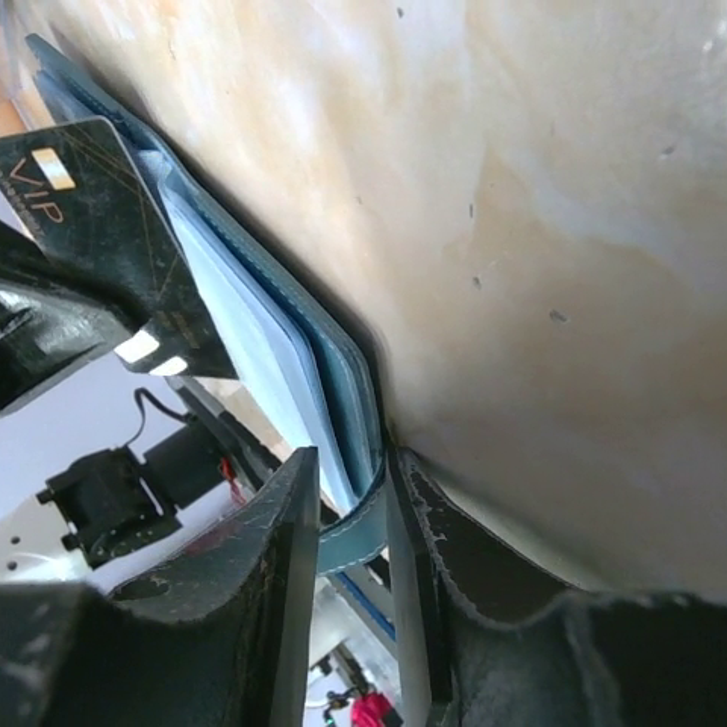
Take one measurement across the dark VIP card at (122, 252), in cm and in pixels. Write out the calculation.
Actual span ~ 8.6 cm
Edges: (36, 130), (208, 375)
Span in pixels = sqrt((208 - 36)**2 + (375 - 130)**2) = 299 px
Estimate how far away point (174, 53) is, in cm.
11.9
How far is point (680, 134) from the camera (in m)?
0.045
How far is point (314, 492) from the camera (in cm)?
14.1
